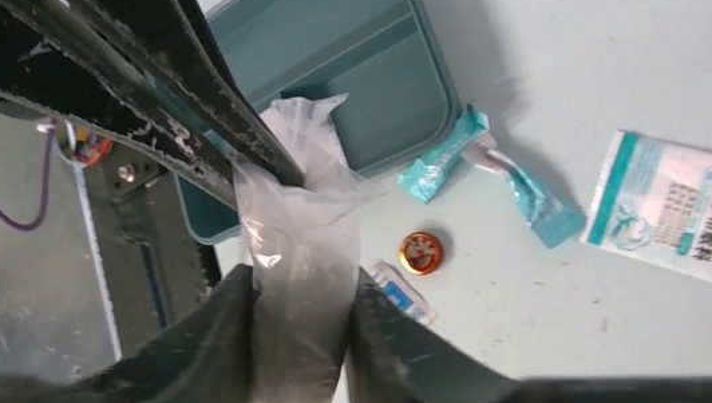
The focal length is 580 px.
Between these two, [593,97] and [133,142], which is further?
[593,97]

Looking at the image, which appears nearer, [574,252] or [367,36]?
[574,252]

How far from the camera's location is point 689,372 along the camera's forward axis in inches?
11.32

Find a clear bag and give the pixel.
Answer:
(297, 218)

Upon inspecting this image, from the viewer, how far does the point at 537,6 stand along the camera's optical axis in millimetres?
326

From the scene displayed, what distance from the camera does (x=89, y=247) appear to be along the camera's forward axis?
51.0 cm

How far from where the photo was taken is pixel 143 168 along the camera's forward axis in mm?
469

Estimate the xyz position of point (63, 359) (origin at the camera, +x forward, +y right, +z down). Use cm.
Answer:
(52.7, -28.2, 15.2)

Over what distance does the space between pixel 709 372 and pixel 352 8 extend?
0.282 metres

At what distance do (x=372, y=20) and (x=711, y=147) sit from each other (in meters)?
0.199

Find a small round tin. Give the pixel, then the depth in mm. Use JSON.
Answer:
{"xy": [418, 248], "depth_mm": 350}

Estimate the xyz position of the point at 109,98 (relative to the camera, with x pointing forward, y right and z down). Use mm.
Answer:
(102, -46, -19)

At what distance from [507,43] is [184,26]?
0.263 meters

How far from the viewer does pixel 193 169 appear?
0.120 metres

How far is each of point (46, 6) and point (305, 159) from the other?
0.216 ft

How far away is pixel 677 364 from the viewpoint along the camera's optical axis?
29.0 cm

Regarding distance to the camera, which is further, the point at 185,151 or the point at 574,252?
the point at 574,252

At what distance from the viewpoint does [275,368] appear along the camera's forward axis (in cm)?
11.9

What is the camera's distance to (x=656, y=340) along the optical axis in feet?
0.967
